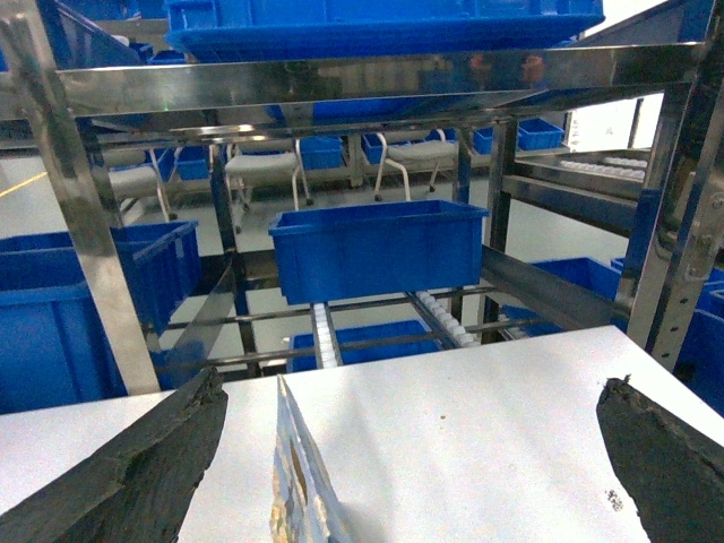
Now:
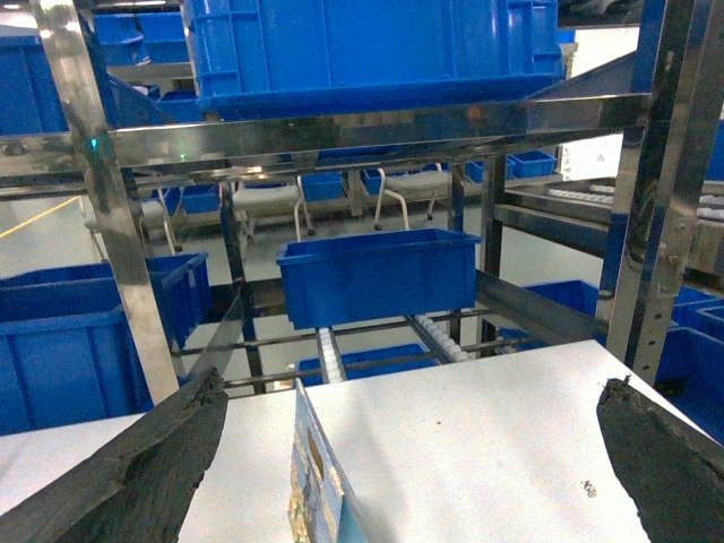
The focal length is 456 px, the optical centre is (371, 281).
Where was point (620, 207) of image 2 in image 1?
[654, 179]
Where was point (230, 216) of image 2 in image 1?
[220, 183]
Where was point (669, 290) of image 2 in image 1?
[699, 272]
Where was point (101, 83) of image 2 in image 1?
[45, 10]
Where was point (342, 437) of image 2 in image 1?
[334, 430]
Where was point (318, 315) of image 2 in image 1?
[313, 289]
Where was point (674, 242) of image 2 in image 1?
[710, 220]
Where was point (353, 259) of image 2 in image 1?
[351, 231]
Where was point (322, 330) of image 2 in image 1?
[317, 306]
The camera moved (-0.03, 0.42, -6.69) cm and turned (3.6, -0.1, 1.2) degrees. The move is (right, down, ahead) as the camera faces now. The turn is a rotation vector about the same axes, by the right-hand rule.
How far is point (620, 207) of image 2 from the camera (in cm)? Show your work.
In image 1: (654, 179)
Lens distortion: small
Corrected for the turn = (654, 179) rotated by (-3.6, 0.1, -1.2) degrees = (650, 203)
Shift in x = 650 − 620 = 30 px
Pixels from centre = 650 − 371 = 279 px
Depth = (focal length × move right − pixels from centre × move ahead) ÷ shift = (456 × (-0.03) − 279 × (-6.69)) ÷ 30 = (-13.68 − (-1866.51)) ÷ 30 = 1852.83 ÷ 30 = 61.8 cm
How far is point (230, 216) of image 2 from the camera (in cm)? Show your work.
In image 1: (220, 183)
Lens distortion: small
Corrected for the turn = (220, 183) rotated by (-3.6, 0.1, -1.2) degrees = (221, 216)
Shift in x = 221 − 230 = -9 px, too small to triangulate
Depth by eye ≈ 121.6 cm
